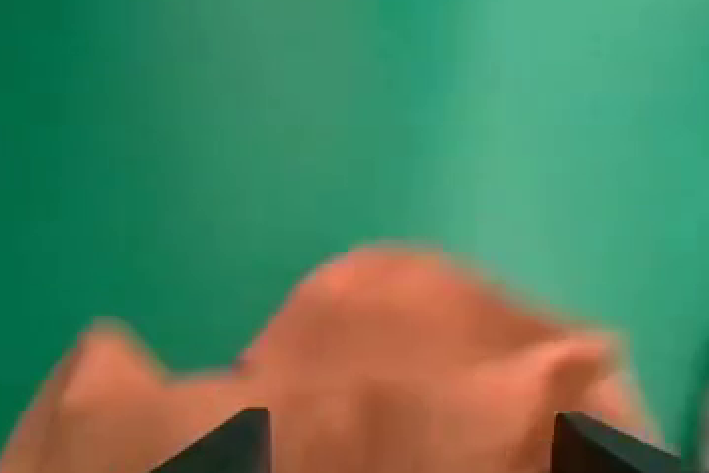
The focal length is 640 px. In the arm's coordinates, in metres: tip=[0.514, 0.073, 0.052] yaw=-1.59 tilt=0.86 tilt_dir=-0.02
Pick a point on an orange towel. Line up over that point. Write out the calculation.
Orange towel: at (388, 414)
Spot straight below the gripper: (418, 439)
Error right in the picture ≈ -0.005 m
Error up in the picture ≈ 0.005 m
Picture right, in the arm's axes = (cos(yaw), sin(yaw)) = (cos(-1.59), sin(-1.59)) = (-0.019, -1.000)
Picture up, in the arm's axes = (-sin(yaw), cos(yaw)) = (1.000, -0.019)
Move = error right * picture right + error up * picture up = -0.005 * (-0.019, -1.000) + 0.005 * (1.000, -0.019) = (0.005, 0.005) m
New position = tip + move = (0.514, 0.073) + (0.005, 0.005) = (0.519, 0.078) m
Distance to move = sqrt(0.005^2 + 0.005^2) = 0.007 m
Lined up before moving (within 0.02 m)? 0.007 < 0.02, so yes
